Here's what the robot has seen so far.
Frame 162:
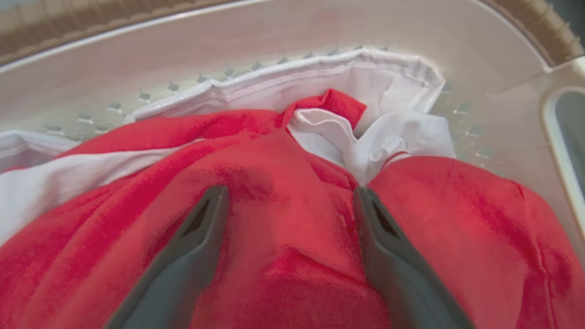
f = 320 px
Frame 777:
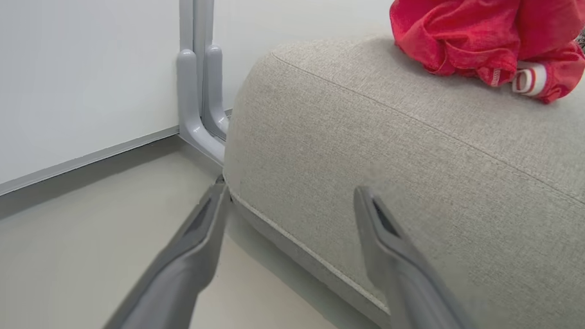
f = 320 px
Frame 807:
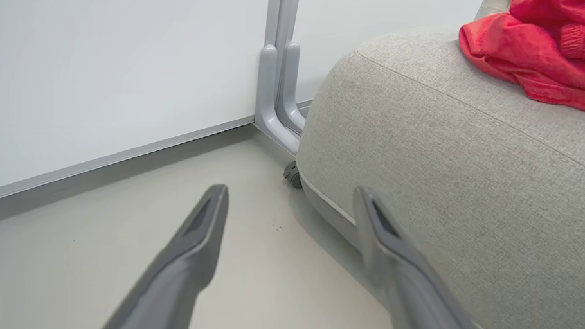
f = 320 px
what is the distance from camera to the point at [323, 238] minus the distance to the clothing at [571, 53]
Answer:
Compared with the clothing at [571, 53], the point at [323, 238] is farther from the lens by 28.0 centimeters.
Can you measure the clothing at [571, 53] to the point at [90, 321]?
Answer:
The clothing at [571, 53] and the point at [90, 321] are 62.5 centimeters apart.
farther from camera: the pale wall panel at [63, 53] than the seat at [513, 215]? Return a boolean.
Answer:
true
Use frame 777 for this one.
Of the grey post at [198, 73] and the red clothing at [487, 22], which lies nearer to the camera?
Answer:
Of the grey post at [198, 73] and the red clothing at [487, 22], the one in front from the camera's view is the red clothing.
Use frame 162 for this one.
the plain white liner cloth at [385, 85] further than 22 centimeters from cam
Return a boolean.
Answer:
false
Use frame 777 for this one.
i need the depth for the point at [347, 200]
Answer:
Along the camera's viewing axis, the point at [347, 200] is 34.7 centimeters out.
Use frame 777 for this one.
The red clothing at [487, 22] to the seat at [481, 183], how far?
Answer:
The real-world distance between the red clothing at [487, 22] and the seat at [481, 183] is approximately 15.9 centimeters.
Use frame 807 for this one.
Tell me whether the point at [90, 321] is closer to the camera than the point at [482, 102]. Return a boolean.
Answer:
false
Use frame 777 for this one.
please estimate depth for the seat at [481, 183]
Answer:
Relative to the camera, the seat at [481, 183] sits at a depth of 28.0 centimeters.
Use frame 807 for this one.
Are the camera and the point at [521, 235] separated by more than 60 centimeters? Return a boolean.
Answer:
false
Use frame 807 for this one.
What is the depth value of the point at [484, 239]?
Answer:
The estimated depth of the point at [484, 239] from the camera is 32.8 centimeters.
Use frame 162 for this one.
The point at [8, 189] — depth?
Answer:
By my estimate, the point at [8, 189] is 10.4 centimeters from the camera.
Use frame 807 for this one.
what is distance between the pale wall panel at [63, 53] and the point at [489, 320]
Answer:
The real-world distance between the pale wall panel at [63, 53] and the point at [489, 320] is approximately 62.9 centimeters.
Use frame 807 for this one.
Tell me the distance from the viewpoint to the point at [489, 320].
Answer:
The distance from the camera to the point at [489, 320] comes out to 34.7 centimeters.
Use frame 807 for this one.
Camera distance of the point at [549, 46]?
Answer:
The image puts the point at [549, 46] at a depth of 30.5 centimeters.
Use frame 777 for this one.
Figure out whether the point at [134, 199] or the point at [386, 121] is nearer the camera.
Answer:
Checking the point at [386, 121] against the point at [134, 199], the one with less depth is the point at [386, 121].
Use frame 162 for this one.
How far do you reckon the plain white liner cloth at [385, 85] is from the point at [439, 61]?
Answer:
The point at [439, 61] lies at a distance from the plain white liner cloth at [385, 85] of about 2.7 centimeters.
